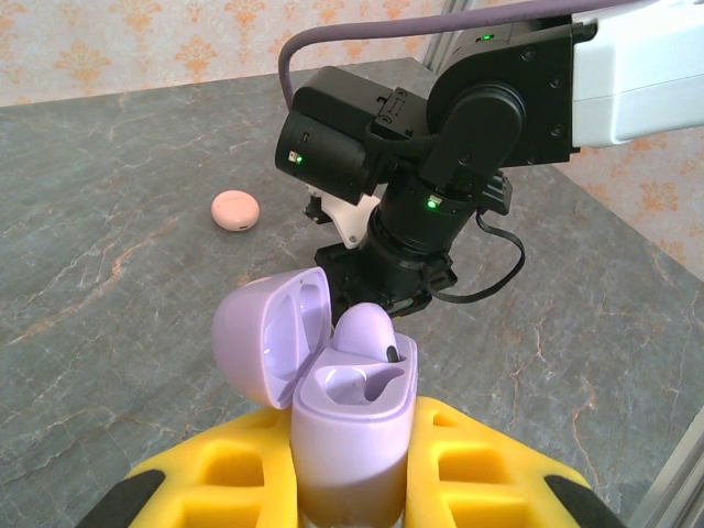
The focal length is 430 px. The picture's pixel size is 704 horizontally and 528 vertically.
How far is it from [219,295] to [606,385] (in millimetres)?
399

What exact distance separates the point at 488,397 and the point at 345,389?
0.361 meters

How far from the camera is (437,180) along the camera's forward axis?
226 mm

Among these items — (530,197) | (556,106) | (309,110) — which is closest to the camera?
(556,106)

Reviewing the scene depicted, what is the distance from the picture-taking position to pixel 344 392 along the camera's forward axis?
78mm

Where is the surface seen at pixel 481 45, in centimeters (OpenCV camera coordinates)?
(6.0, -9.8, 19.2)

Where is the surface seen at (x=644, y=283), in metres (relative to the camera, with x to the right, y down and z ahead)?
(0.392, 0.024, 0.565)

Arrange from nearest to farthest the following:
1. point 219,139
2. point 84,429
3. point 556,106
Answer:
point 556,106 → point 84,429 → point 219,139

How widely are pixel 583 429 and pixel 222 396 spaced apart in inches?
12.94

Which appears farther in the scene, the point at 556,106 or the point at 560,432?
the point at 560,432

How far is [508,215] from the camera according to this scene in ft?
1.935

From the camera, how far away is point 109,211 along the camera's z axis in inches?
17.02

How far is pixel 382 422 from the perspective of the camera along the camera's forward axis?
6.3 cm

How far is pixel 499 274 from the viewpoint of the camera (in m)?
0.510

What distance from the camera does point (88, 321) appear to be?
0.355 meters

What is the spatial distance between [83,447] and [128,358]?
0.231 feet

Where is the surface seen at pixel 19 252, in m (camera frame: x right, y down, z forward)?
(-0.290, -0.011, 0.380)

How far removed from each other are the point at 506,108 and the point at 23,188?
0.458 meters

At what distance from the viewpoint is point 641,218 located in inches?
26.80

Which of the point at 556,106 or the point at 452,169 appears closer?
the point at 556,106

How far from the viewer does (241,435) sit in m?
0.072

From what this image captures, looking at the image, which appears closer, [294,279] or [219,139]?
[294,279]

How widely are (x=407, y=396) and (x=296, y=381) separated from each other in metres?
0.021
